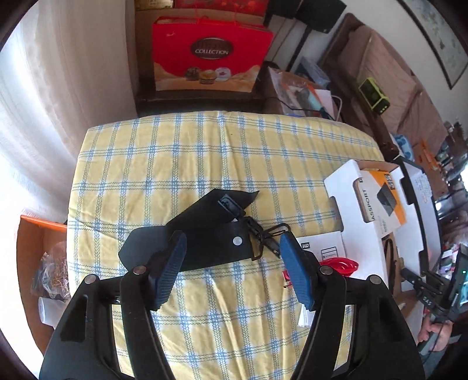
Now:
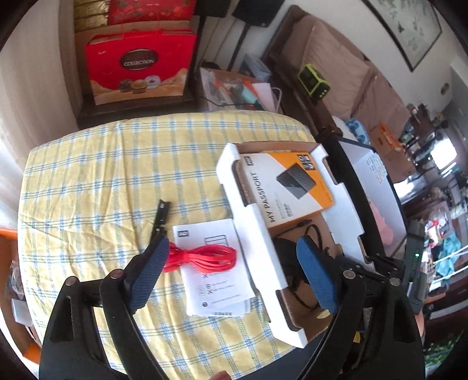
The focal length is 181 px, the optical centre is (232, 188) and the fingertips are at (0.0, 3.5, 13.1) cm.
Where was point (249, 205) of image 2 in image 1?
[371, 221]
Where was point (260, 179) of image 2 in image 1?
[368, 196]
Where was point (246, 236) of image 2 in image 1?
[356, 249]
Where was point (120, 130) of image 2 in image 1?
[223, 122]
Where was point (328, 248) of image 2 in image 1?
[396, 261]
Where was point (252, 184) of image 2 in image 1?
[364, 201]
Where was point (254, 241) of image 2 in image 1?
[369, 254]
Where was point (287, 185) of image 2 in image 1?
[383, 203]
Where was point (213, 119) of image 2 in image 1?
[313, 127]
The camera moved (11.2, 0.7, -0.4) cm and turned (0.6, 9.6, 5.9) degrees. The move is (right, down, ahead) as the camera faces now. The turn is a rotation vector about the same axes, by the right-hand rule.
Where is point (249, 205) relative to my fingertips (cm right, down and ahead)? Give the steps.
In image 1: (371, 221)
Lens distortion: too large to triangulate
Depth ~ 18.0 cm
Right of the camera = (x - centre x) * depth / focal length = (249 - 232) * 18.0 / 181 = 1.7 cm
Down from the camera = (y - centre y) * depth / focal length = (205 - 188) * 18.0 / 181 = 1.7 cm
From the fingertips = (right, down, depth) - fingertips = (1.7, 1.7, 18.0) - (0.0, 3.5, 13.1) = (1.7, -1.8, 4.9) cm
Is that point where the fingertips would close? no
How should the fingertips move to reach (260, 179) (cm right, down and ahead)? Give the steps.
In image 1: (368, 196)
Lens distortion: too large to triangulate
Depth ~ 22.2 cm
Right of the camera = (x - centre x) * depth / focal length = (260 - 232) * 22.2 / 181 = 3.4 cm
Down from the camera = (y - centre y) * depth / focal length = (179 - 188) * 22.2 / 181 = -1.1 cm
From the fingertips = (right, down, depth) - fingertips = (3.4, -1.1, 22.2) - (0.0, 3.5, 13.1) = (3.4, -4.6, 9.1) cm
Is that point where the fingertips would close? no
